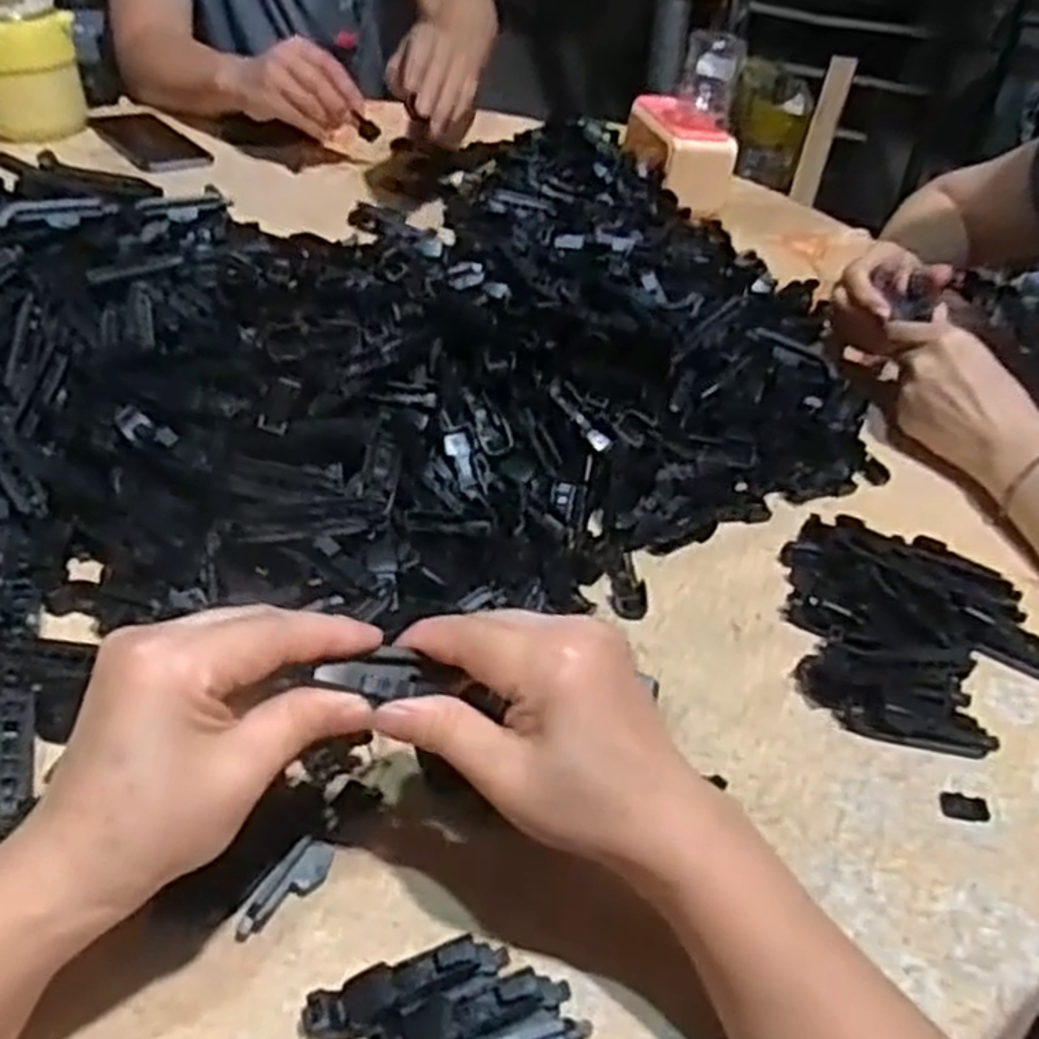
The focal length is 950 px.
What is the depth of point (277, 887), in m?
0.37
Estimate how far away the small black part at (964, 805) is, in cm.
43.5
